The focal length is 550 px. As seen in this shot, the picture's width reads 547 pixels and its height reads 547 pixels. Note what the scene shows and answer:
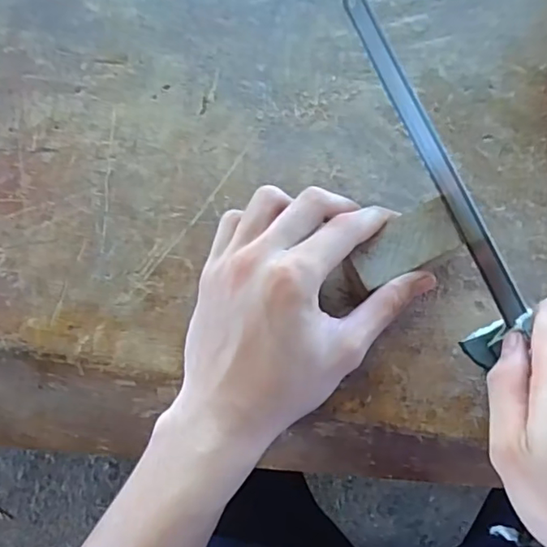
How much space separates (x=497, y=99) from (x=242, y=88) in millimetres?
152

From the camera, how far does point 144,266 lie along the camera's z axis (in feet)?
1.11

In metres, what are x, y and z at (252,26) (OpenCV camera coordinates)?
(-0.011, -0.147, 0.371)

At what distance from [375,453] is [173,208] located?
19.0cm

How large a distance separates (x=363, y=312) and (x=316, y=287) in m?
0.03

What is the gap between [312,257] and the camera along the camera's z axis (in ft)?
0.87

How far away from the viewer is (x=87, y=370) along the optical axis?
0.33 meters

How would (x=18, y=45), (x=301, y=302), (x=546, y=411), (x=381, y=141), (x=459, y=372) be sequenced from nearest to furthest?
(x=546, y=411)
(x=301, y=302)
(x=459, y=372)
(x=381, y=141)
(x=18, y=45)

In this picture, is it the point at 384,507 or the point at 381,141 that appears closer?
the point at 381,141

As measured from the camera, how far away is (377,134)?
345mm

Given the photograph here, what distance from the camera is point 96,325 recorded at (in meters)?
0.33

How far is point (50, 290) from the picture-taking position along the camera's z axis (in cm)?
33.8

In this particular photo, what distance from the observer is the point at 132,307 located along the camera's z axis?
332 mm

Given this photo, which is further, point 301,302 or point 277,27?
point 277,27

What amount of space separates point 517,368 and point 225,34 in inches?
10.46

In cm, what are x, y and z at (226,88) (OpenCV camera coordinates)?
(-2.7, -10.8, 36.2)

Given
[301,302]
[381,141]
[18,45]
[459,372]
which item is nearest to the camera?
[301,302]

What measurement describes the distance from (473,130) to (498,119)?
0.053 feet

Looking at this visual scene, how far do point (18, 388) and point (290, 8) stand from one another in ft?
0.94

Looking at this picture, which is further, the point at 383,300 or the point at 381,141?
the point at 381,141

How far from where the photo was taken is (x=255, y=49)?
367 mm

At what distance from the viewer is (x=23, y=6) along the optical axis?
1.274ft

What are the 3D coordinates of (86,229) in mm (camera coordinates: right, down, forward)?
(-110, -23, 346)
